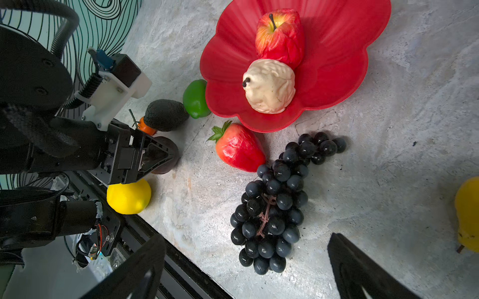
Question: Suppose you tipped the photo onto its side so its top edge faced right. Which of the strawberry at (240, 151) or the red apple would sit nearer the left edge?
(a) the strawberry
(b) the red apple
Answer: a

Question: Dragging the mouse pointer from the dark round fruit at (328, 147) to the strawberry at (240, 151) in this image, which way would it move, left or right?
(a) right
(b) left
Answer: b

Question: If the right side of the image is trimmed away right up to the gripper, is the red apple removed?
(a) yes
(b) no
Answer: a

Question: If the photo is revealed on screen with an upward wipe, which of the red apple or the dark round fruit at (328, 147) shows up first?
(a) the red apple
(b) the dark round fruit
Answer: b

